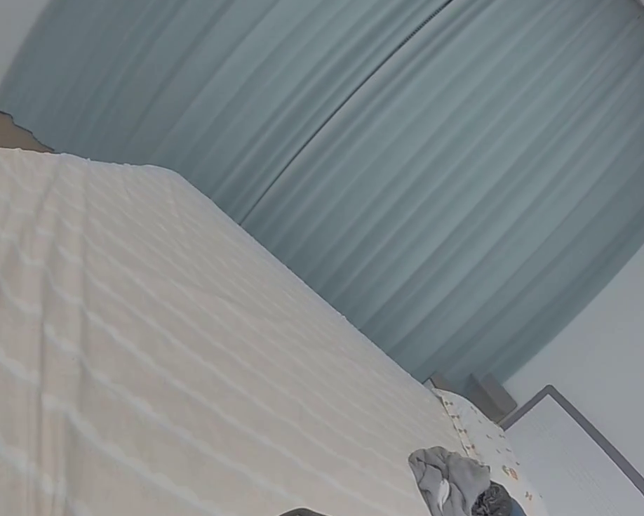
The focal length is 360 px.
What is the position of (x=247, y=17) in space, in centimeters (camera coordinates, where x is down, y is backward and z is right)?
(-112.9, -157.4, -32.7)

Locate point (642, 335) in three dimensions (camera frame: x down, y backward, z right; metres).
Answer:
(0.283, -1.369, 1.538)

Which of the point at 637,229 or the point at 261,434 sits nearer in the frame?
the point at 261,434

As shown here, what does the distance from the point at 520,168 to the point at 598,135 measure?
21.18 inches

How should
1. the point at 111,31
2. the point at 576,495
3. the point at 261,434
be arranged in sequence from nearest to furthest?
the point at 261,434, the point at 576,495, the point at 111,31

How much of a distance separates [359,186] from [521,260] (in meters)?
0.926

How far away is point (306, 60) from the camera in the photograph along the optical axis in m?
1.612

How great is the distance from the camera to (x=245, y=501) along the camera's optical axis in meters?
0.338

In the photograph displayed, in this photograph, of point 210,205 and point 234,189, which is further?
point 234,189

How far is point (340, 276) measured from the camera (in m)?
1.783

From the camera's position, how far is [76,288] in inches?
16.77

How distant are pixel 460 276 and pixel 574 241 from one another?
699 millimetres

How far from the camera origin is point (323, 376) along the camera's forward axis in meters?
0.800

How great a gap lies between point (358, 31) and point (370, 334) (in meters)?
1.453

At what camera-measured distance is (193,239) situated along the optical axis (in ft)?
3.090

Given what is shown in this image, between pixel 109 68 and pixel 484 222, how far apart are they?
6.532ft

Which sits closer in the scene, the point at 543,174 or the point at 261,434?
the point at 261,434

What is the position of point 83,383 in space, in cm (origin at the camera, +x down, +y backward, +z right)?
(11.8, -31.4, -24.7)

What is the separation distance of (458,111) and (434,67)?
232 mm

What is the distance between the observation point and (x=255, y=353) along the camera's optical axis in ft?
2.146

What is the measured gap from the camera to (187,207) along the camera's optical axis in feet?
3.760

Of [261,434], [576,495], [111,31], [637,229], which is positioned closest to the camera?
[261,434]

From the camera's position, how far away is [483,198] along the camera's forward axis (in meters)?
1.728
